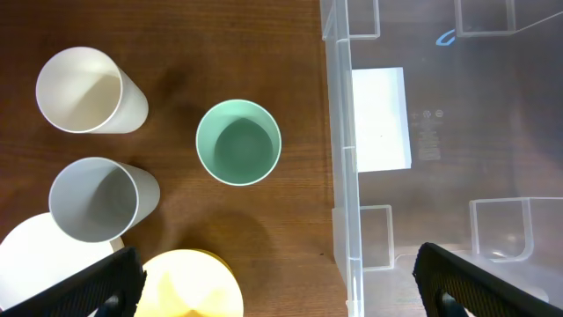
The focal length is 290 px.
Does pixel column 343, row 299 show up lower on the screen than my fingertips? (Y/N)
Y

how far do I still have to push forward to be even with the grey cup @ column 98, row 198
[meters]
around 0.184 meters

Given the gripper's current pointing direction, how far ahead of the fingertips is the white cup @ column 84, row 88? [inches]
around 9.1 inches

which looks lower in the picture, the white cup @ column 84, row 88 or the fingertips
the fingertips

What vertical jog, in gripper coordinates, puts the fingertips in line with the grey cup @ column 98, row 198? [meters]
0.100 meters down

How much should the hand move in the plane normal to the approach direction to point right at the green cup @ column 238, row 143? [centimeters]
5.1 centimeters left and 5.8 centimeters down

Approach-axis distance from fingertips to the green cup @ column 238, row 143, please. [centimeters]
around 23.9 centimeters

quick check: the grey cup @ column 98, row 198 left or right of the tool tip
left

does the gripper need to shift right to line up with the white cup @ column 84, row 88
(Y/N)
N

